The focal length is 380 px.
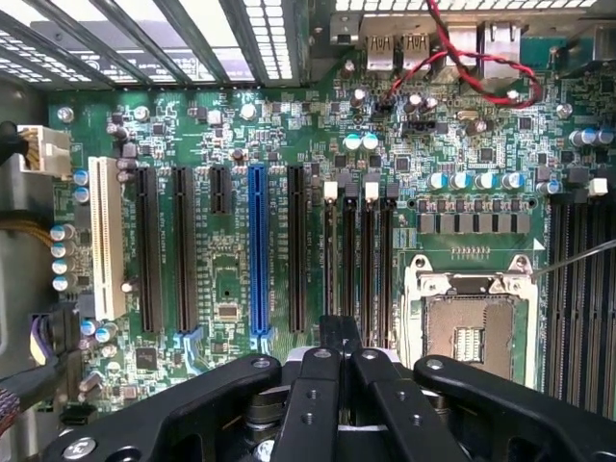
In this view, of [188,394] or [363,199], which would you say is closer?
[188,394]

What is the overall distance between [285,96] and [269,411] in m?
0.159

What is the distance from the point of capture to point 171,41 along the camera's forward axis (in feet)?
0.494

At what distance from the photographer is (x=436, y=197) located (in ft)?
0.679

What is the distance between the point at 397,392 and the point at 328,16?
15.7 cm

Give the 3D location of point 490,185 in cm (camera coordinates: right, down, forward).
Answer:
(9.6, -2.6, 19.9)

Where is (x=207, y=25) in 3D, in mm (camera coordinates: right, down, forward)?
(-37, -77, 138)

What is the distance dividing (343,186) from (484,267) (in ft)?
0.298

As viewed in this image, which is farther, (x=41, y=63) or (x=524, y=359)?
(x=524, y=359)

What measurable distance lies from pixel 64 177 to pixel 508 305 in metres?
0.254

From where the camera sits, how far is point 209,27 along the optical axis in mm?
140

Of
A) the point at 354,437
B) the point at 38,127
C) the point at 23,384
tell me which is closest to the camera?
the point at 354,437

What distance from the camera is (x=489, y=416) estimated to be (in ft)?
0.303

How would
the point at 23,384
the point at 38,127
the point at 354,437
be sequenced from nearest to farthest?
1. the point at 354,437
2. the point at 23,384
3. the point at 38,127

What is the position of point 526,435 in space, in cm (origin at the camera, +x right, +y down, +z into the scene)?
(4.9, 4.5, 8.4)

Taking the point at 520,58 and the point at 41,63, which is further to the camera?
the point at 520,58

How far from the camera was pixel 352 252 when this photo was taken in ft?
0.678

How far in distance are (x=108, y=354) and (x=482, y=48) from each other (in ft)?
0.822

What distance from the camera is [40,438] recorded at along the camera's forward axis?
0.690ft

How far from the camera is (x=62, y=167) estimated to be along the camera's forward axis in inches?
7.81

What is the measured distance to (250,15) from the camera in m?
0.127

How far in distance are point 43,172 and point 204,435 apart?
16.9 centimetres

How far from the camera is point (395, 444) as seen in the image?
0.240 ft
